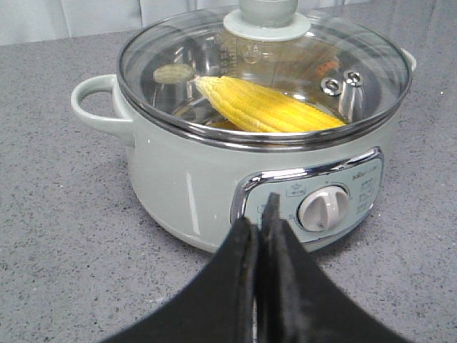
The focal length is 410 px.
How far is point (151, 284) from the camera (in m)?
0.329
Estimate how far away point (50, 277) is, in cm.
33.0
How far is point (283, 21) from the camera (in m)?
0.312
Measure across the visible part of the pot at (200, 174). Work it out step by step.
Physical size ≈ 25.9 cm
Edge pixels: (144, 206), (377, 33)
Size in pixels = sqrt((377 - 144)^2 + (206 - 33)^2) = 290 px
